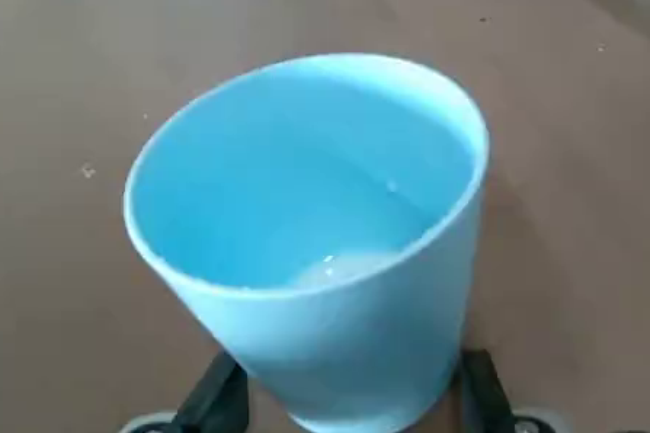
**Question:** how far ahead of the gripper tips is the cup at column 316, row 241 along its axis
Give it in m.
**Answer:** Approximately 0.023 m.

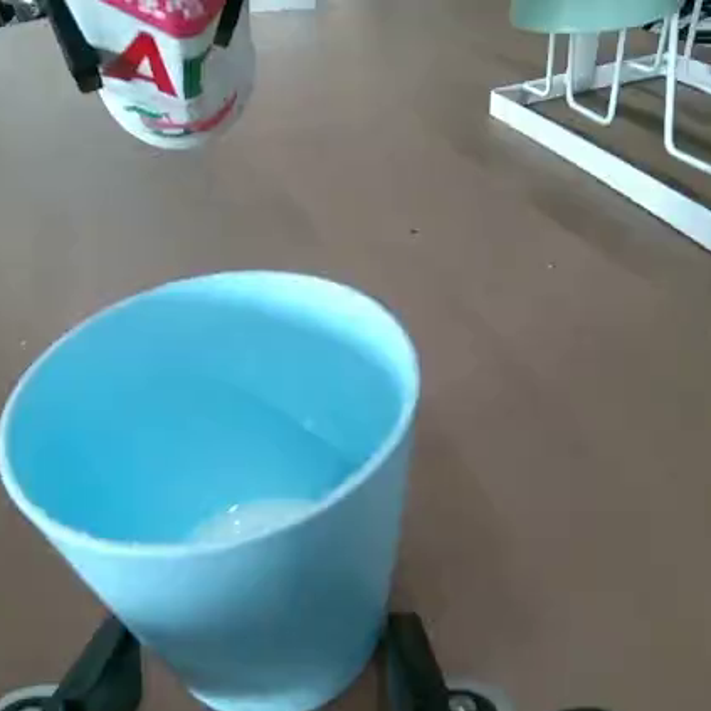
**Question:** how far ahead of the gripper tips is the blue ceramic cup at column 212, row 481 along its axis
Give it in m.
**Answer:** Approximately 0.020 m.

